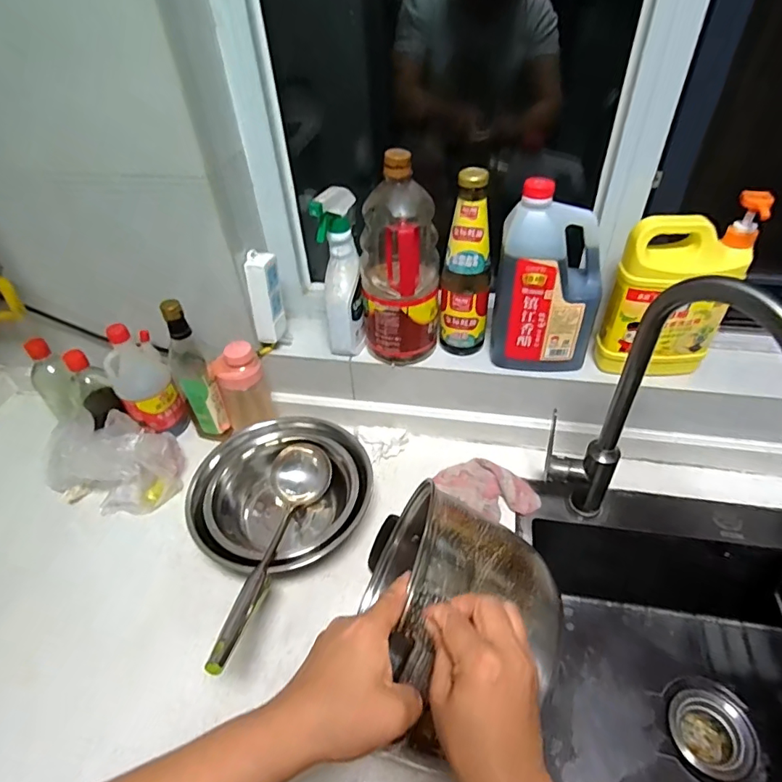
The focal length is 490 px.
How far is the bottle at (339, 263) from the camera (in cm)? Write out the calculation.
Edge pixels: (331, 186), (343, 356)
Physical size ≈ 24.8 cm
Size in the image = √((343 − 331)² + (356 − 186)²) = 170 px
Depth = focal length × physical size / size in the image = 490 × 24.8 / 170 = 71.5 cm
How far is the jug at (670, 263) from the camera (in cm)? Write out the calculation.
Edge pixels: (743, 190), (669, 375)
Physical size ≈ 26.2 cm
Size in the image = √((743 − 669)² + (375 − 190)²) = 199 px
Depth = focal length × physical size / size in the image = 490 × 26.2 / 199 = 64.5 cm
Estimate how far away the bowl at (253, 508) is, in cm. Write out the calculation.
Edge pixels: (185, 495), (371, 495)
Physical size ≈ 26.3 cm
Size in the image = 371 − 185 = 186 px
Depth = focal length × physical size / size in the image = 490 × 26.3 / 186 = 69.3 cm
